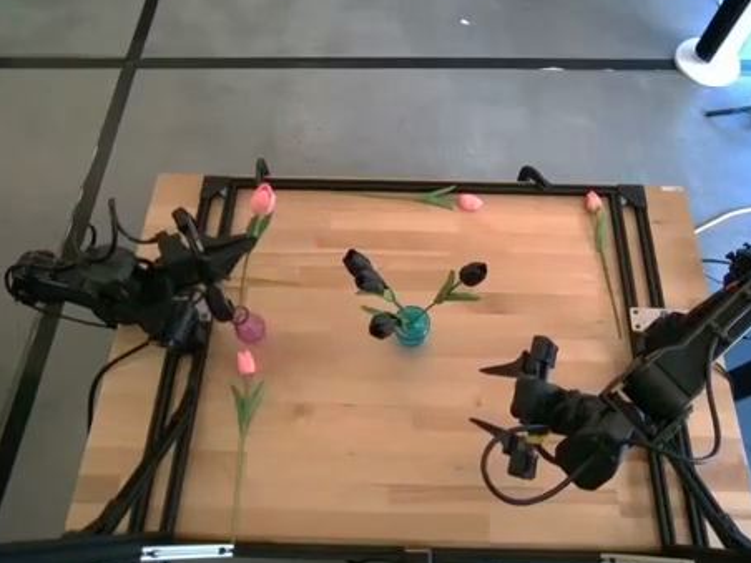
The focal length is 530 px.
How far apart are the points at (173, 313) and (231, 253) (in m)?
0.221
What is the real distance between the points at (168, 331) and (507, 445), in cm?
60.5
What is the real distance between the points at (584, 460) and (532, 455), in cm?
11.0
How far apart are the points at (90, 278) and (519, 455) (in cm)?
59.4
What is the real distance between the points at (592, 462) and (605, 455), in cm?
1.6
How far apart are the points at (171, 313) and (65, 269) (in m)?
0.176
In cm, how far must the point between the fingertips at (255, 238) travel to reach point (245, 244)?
2.0
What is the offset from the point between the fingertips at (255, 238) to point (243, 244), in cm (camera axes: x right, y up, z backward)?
-1.4, -1.1, 1.2
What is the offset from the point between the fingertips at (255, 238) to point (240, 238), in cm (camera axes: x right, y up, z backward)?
-2.0, -0.1, 0.9
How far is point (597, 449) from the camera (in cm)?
54.9
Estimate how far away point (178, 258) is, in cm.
72.2
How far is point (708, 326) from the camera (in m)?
0.608
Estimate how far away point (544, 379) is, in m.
0.694
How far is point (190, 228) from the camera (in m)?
0.816
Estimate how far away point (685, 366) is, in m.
0.589
